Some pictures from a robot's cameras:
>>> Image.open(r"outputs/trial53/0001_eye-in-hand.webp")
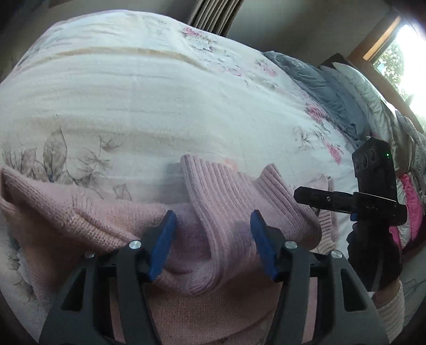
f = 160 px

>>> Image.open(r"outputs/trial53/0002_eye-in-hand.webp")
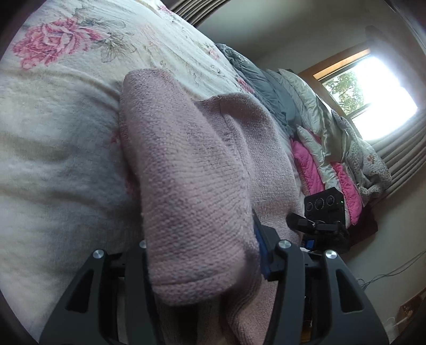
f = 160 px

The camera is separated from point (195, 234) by 6.4 centimetres.
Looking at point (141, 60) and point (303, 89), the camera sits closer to point (141, 60).
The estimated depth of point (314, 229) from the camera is 17.7 centimetres.
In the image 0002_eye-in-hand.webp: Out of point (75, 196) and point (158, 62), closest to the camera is point (75, 196).
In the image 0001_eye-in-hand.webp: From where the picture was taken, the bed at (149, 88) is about 20.5 centimetres away.
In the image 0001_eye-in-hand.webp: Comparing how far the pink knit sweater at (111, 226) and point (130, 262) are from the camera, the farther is the pink knit sweater at (111, 226).
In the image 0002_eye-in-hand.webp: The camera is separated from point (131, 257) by 6.5 centimetres.
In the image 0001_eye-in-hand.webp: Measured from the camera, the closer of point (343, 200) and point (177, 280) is point (177, 280).
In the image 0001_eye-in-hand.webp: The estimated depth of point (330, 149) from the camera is 41.8 centimetres.
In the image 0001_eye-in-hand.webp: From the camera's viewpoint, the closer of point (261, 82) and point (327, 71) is point (261, 82).
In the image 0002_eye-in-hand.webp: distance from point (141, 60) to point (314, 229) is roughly 28.9 centimetres
